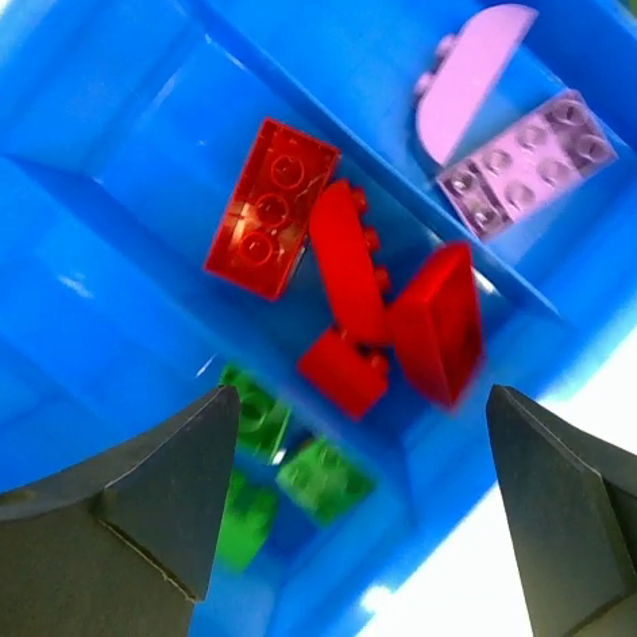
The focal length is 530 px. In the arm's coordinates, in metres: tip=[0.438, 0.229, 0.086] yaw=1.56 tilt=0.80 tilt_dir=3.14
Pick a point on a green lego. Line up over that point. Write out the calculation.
Green lego: at (323, 482)
Spot straight below the gripper: (365, 367)
Offset right in the picture: about -0.018 m
Offset up in the picture: about -0.050 m
Picture right, in the arm's axes = (cos(yaw), sin(yaw)) = (cos(1.56), sin(1.56)) = (0.011, 1.000)
Picture up, in the arm's axes = (-sin(yaw), cos(yaw)) = (-1.000, 0.011)
Move = offset right * picture right + offset up * picture up = -0.018 * (0.011, 1.000) + (-0.050) * (-1.000, 0.011) = (0.050, -0.019) m
Goal = tip + move = (0.438, 0.229) + (0.050, -0.019) = (0.488, 0.210) m
Distance to move = sqrt(0.050^2 + (-0.019)^2) = 0.053 m
Lined up already (within 0.02 m)? 0.053 >= 0.02, so no
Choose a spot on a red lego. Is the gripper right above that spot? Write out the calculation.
Red lego: at (257, 248)
Spot straight below the gripper: (365, 367)
Offset right in the picture: about -0.043 m
Offset up in the picture: about 0.047 m
Picture right, in the arm's axes = (cos(yaw), sin(yaw)) = (cos(1.56), sin(1.56)) = (0.011, 1.000)
Picture up, in the arm's axes = (-sin(yaw), cos(yaw)) = (-1.000, 0.011)
Move = offset right * picture right + offset up * picture up = -0.043 * (0.011, 1.000) + 0.047 * (-1.000, 0.011) = (-0.047, -0.042) m
Goal = tip + move = (0.438, 0.229) + (-0.047, -0.042) = (0.391, 0.187) m
Distance to move = sqrt((-0.047)^2 + (-0.042)^2) = 0.063 m
Lined up (within 0.02 m)? 0.063 >= 0.02, so no
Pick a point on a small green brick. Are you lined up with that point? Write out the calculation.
Small green brick: at (250, 505)
Spot straight below the gripper: (365, 367)
Offset right in the picture: about -0.049 m
Offset up in the picture: about -0.061 m
Picture right, in the arm's axes = (cos(yaw), sin(yaw)) = (cos(1.56), sin(1.56)) = (0.011, 1.000)
Picture up, in the arm's axes = (-sin(yaw), cos(yaw)) = (-1.000, 0.011)
Move = offset right * picture right + offset up * picture up = -0.049 * (0.011, 1.000) + (-0.061) * (-1.000, 0.011) = (0.060, -0.050) m
Goal = tip + move = (0.438, 0.229) + (0.060, -0.050) = (0.498, 0.179) m
Distance to move = sqrt(0.060^2 + (-0.050)^2) = 0.078 m
Lined up (within 0.02 m)? 0.078 >= 0.02, so no
